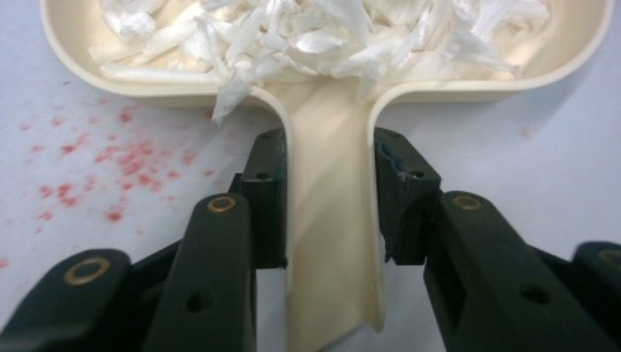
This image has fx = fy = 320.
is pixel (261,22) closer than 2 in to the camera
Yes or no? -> no
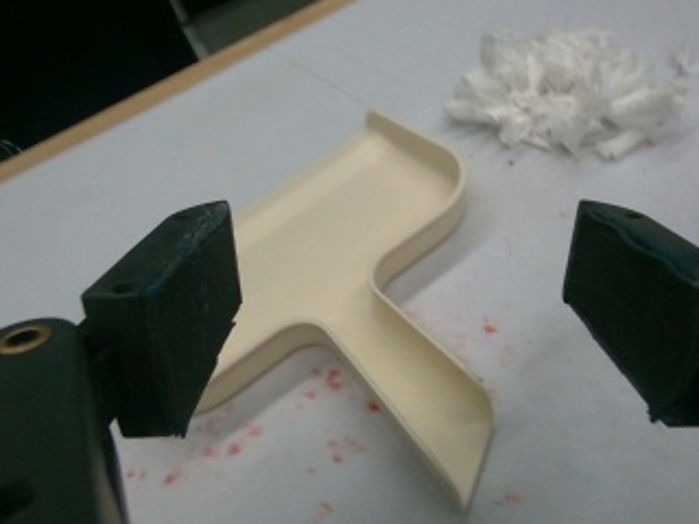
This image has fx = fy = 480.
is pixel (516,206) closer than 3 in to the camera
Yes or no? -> no
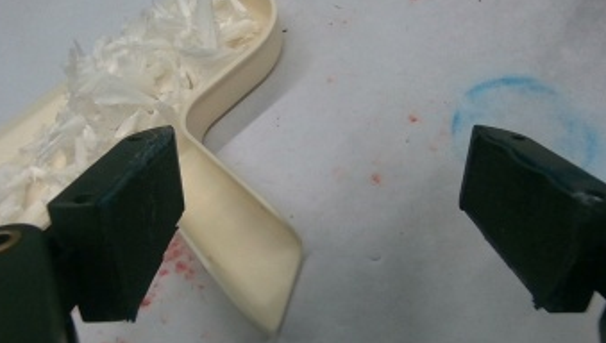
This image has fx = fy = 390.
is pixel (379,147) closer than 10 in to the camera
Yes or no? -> yes
